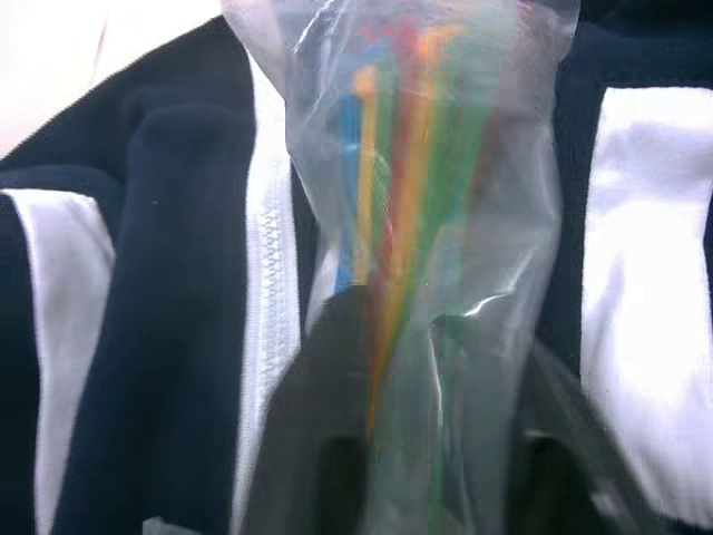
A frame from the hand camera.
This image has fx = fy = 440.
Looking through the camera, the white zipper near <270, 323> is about 10.0 cm away.
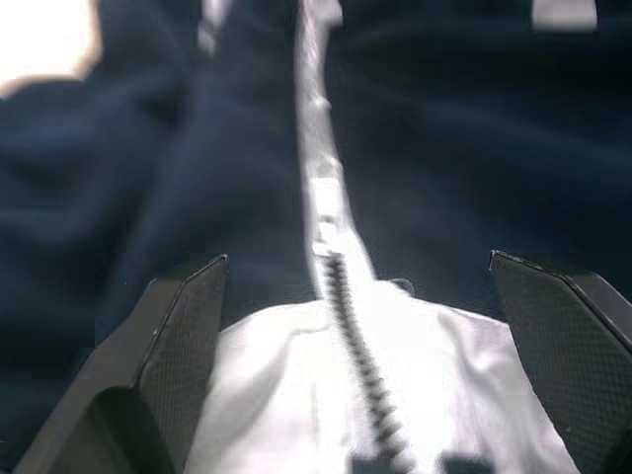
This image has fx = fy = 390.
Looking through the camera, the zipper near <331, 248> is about 11.2 cm away.
